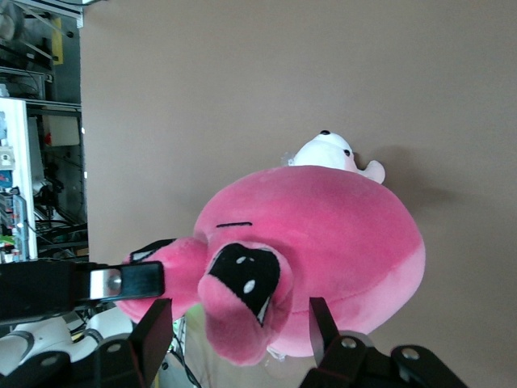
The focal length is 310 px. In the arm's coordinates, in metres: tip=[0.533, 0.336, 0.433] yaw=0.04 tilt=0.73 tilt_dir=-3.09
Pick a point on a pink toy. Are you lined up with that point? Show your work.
Pink toy: pixel (339, 234)
Where the gripper would land if lowered straight down: (239, 309)
Offset right in the image ~ 0.025 m
Offset up in the image ~ 0.031 m
Image right, in the arm's axes = (cos(yaw), sin(yaw)) = (cos(0.04), sin(0.04)) = (0.999, 0.040)
Image up, in the arm's axes = (-sin(yaw), cos(yaw)) = (-0.040, 0.999)
Move = offset right * image right + offset up * image up = 0.025 * (0.999, 0.040) + 0.031 * (-0.040, 0.999) = (0.024, 0.032) m
New position = tip + move = (0.533, 0.336) + (0.024, 0.032) = (0.557, 0.368) m
Distance to move = sqrt(0.024**2 + 0.032**2) = 0.040 m
Lined up (within 0.02 m)? 0.040 >= 0.02, so no
